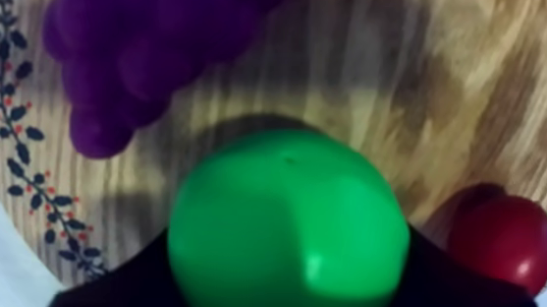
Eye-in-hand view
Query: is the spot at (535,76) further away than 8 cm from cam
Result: Yes.
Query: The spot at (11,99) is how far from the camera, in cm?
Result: About 11.4 cm.
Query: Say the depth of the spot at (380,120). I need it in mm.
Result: About 139 mm.
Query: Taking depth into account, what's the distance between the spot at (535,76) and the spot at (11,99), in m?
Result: About 0.212 m.
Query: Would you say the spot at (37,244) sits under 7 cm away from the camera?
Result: No.
